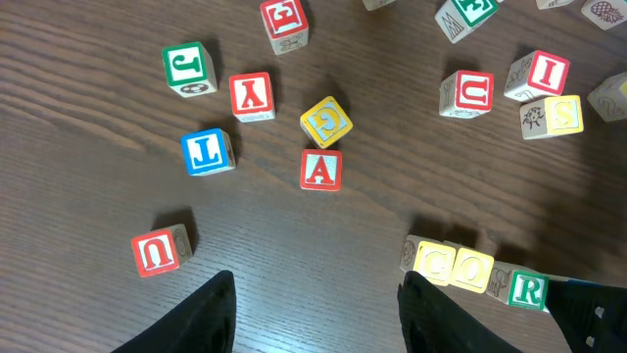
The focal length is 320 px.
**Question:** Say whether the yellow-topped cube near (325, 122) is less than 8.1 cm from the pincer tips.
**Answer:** no

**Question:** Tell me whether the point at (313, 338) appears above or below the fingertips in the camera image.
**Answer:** below

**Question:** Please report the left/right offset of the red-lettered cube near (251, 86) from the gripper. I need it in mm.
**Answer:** left 48 mm

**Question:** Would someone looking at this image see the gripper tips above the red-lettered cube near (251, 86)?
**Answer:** no

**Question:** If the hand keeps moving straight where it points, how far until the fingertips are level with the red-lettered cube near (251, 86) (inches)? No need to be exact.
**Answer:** 7 in

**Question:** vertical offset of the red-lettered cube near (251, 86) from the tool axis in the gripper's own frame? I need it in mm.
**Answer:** up 28 mm

